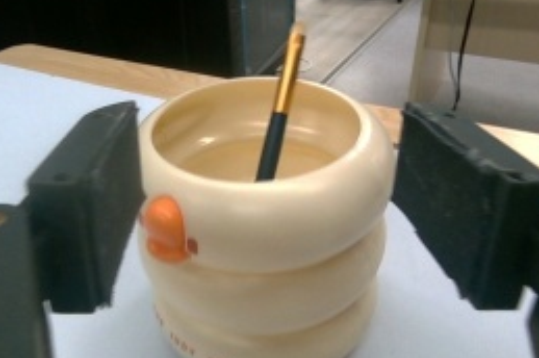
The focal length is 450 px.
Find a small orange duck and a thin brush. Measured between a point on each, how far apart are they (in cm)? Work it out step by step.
Small orange duck: pixel (163, 225), depth ≈ 13.8 cm
Thin brush: pixel (279, 107), depth ≈ 18.8 cm
Offset across the image ≈ 5.7 cm
Depth offset = 18.8 - 13.8 = 5.0 cm
Straight-line distance = √(offset across the image² + depth offset²) = √(5.7² + 5.0²) = 7.6 cm
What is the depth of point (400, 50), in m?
2.296
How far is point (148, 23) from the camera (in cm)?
151.4
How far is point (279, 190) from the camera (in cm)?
13.7
